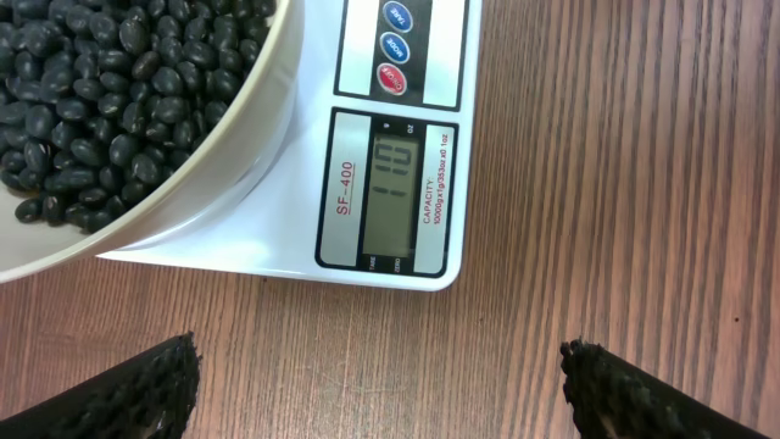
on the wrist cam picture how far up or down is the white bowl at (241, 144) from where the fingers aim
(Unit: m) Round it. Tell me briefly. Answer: Move 0.05 m up.
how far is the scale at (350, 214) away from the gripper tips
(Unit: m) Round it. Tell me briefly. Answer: That's about 0.08 m.
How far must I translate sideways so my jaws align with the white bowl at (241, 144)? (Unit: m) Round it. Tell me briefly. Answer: That's 0.04 m to the left.
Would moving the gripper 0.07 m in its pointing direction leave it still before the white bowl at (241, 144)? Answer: no
